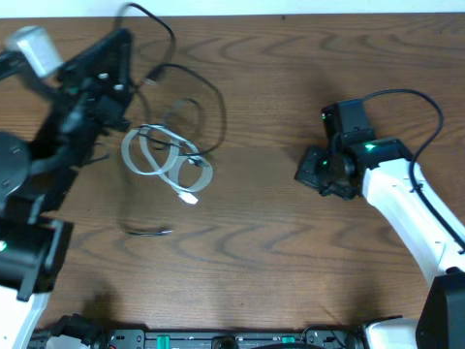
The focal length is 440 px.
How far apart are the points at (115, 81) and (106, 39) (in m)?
0.047
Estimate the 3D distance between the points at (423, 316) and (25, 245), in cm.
41.2
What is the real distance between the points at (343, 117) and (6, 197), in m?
0.484
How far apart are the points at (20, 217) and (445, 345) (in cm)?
42.1
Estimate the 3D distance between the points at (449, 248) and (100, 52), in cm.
40.9
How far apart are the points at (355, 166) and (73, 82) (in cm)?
38.1
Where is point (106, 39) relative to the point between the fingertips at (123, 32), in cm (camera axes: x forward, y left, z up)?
-0.8, 1.7, -1.0
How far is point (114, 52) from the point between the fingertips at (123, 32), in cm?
2.4
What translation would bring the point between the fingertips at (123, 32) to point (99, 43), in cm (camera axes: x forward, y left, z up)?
-1.1, 2.4, -1.5
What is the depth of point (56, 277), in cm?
46.7
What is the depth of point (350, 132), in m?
0.646
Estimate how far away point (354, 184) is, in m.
0.611
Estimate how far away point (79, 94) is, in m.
0.419
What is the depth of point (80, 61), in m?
0.462
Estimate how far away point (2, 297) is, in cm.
41.4
